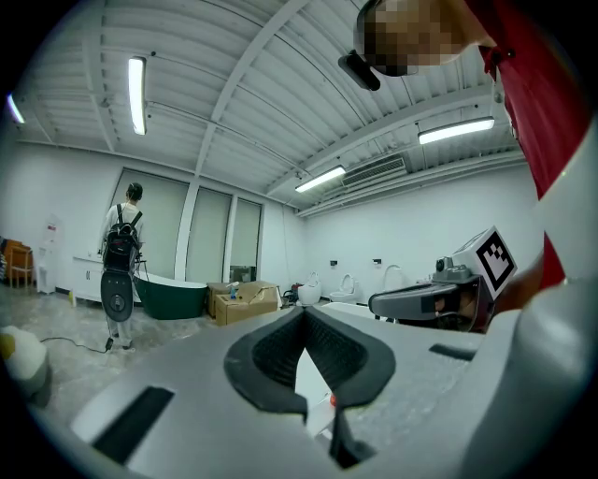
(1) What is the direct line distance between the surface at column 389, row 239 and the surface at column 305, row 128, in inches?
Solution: 108.5 inches
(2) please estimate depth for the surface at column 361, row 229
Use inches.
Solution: 133.8 inches
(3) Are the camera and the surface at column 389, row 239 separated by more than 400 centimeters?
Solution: no
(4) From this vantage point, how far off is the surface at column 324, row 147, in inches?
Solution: 88.0 inches
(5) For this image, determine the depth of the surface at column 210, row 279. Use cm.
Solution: 277.8 centimeters
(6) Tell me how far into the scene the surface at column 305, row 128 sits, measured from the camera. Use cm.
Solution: 185.6 centimeters
